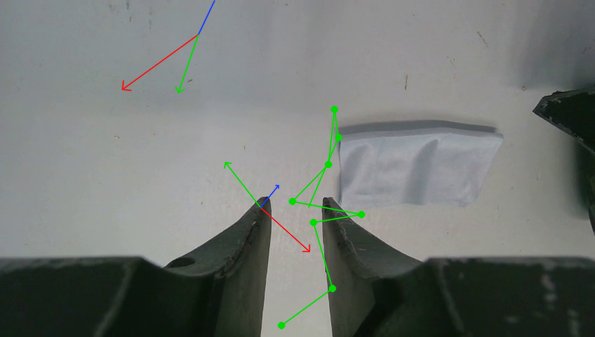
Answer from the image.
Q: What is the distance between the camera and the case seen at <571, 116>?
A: 0.200 metres
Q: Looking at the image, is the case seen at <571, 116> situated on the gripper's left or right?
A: right
